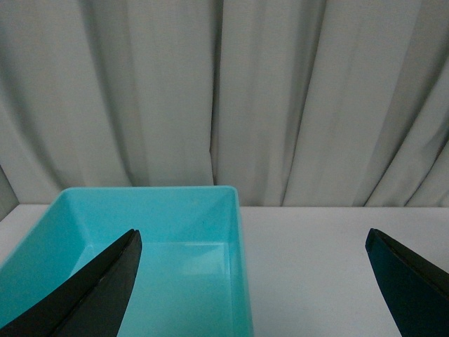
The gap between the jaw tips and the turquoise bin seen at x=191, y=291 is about 30 cm.
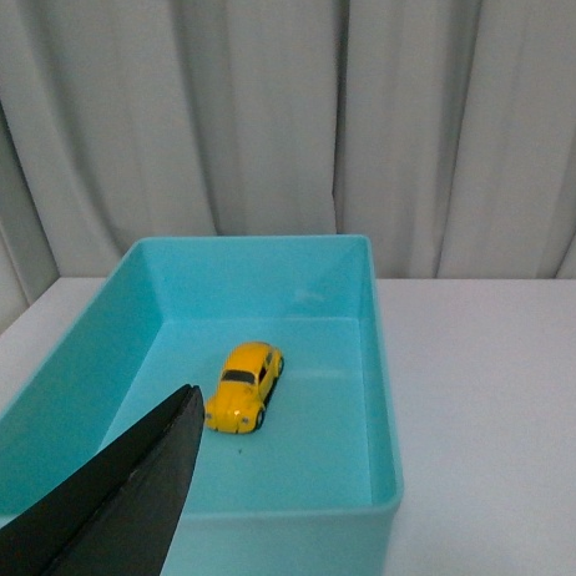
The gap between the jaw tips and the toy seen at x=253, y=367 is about 33 cm.
